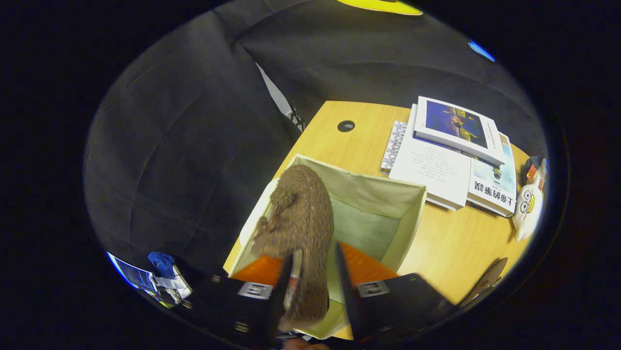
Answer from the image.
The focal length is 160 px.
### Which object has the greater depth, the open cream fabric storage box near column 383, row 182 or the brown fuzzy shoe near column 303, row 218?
open cream fabric storage box

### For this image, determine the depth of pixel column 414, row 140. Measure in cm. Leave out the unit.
28.1

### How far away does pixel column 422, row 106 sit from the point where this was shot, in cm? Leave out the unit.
28.2

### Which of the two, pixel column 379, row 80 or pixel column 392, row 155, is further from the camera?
pixel column 379, row 80

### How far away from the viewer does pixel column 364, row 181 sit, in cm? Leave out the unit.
20.9

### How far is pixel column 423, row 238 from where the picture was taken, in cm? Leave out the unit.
25.1

